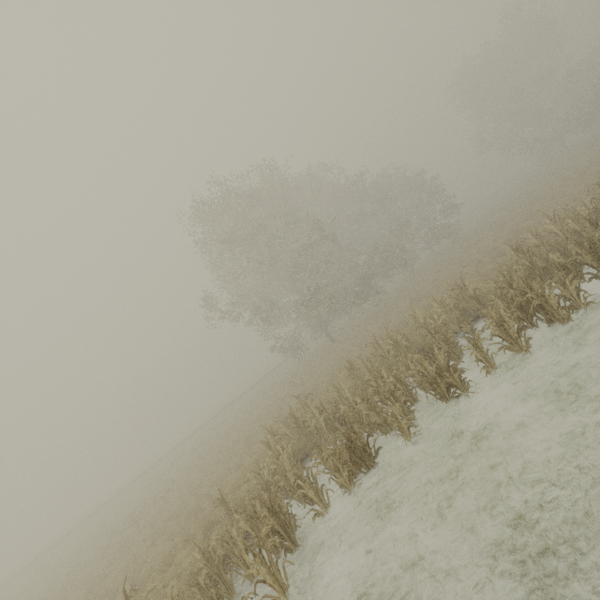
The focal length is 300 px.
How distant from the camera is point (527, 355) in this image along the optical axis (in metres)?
8.03

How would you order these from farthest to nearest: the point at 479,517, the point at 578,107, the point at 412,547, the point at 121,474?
the point at 121,474
the point at 578,107
the point at 412,547
the point at 479,517

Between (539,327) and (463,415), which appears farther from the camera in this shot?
(539,327)

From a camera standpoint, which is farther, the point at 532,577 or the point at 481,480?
the point at 481,480

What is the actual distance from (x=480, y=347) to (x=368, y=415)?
3741 millimetres

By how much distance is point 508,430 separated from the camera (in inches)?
266

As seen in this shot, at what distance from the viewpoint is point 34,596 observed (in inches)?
706

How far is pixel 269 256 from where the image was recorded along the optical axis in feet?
79.2

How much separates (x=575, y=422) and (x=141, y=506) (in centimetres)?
2466

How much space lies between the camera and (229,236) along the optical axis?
2125cm

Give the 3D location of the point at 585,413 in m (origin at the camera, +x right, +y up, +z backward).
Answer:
(5.63, -2.25, -5.91)

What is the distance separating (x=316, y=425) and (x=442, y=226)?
90.6 ft

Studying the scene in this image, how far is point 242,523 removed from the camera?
801 centimetres

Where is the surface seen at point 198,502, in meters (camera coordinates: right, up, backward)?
(-4.60, -9.17, -13.55)

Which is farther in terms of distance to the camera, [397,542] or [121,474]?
[121,474]

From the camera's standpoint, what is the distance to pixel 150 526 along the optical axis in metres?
15.1

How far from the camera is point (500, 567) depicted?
181 inches

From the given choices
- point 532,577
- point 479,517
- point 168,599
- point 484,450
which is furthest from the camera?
point 168,599

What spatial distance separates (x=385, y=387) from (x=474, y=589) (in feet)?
17.4

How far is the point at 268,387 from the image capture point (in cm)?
3011

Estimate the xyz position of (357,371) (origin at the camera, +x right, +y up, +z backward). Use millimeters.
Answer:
(2461, -3061, -12805)
